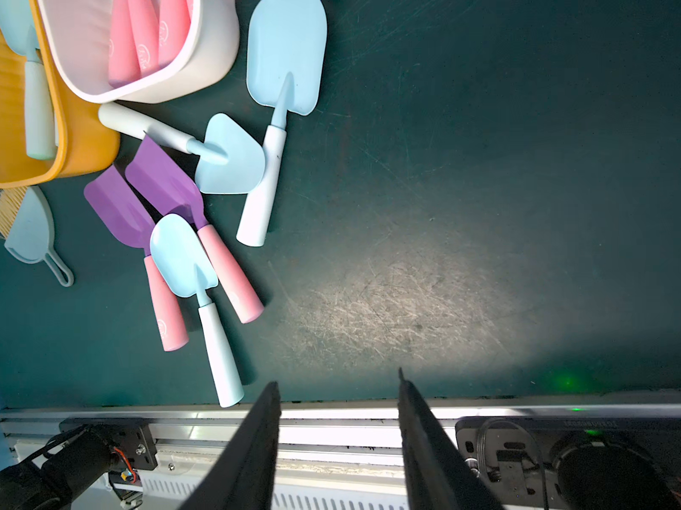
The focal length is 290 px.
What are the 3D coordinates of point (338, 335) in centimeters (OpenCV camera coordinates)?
(-0.2, 7.3, 28.4)

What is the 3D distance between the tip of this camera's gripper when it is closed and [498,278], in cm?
18.7

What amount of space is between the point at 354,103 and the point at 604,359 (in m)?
0.266

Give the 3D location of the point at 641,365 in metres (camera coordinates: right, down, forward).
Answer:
(0.217, 0.074, 0.217)

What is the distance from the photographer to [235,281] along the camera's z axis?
291mm

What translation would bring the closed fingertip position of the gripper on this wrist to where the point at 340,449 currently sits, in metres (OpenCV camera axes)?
(0.002, 0.143, 0.212)

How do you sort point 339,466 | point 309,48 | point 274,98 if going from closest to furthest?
1. point 309,48
2. point 274,98
3. point 339,466

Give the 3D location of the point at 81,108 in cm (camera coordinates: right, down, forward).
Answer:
(-25.3, -13.4, 26.7)

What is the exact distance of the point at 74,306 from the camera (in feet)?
1.305

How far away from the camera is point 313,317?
0.945ft

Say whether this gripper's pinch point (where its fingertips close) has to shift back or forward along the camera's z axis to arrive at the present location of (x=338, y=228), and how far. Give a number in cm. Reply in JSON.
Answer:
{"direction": "forward", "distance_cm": 16.4}

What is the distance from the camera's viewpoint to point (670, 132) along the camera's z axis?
0.185 metres

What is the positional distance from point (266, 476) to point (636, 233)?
0.860ft

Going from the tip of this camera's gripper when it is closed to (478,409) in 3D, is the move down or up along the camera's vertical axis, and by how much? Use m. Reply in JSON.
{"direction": "down", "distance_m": 0.077}

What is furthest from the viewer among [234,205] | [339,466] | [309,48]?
[339,466]

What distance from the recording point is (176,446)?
0.387 metres

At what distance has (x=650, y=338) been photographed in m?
0.212

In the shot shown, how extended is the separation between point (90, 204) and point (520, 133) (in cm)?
46.9

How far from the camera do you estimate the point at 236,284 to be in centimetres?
29.1

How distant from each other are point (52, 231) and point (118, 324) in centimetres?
15.1

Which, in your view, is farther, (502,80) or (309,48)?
(309,48)

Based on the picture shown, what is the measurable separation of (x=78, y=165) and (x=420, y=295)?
36.1 centimetres

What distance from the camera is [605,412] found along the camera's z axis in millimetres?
229

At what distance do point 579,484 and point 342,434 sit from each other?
19.0 centimetres

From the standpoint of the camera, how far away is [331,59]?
233 mm

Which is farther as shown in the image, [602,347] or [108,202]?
[108,202]

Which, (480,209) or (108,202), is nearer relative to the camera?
(480,209)
